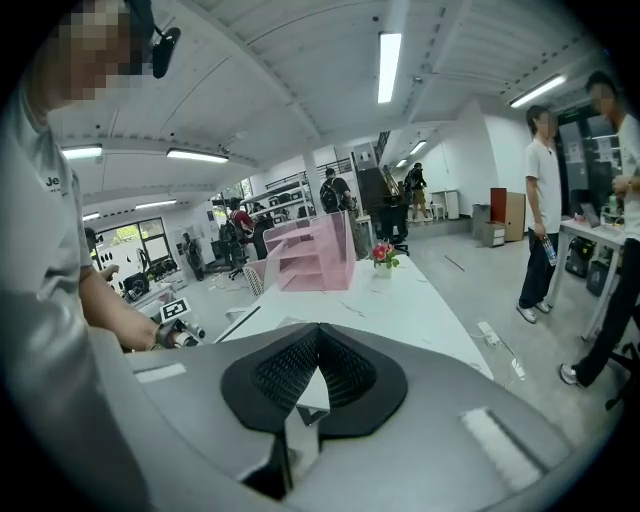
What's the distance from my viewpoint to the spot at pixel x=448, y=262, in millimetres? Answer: Estimated at 1883 millimetres.
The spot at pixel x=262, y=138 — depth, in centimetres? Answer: About 264.5 centimetres from the camera.
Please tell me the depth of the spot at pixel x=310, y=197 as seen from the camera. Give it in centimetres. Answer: I'd say 367.5 centimetres.
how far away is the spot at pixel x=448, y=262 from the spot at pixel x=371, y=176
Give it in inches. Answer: approx 218.9 inches
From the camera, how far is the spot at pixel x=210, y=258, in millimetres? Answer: Somewhere near 5625 millimetres.
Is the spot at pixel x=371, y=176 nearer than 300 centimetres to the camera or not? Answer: No.
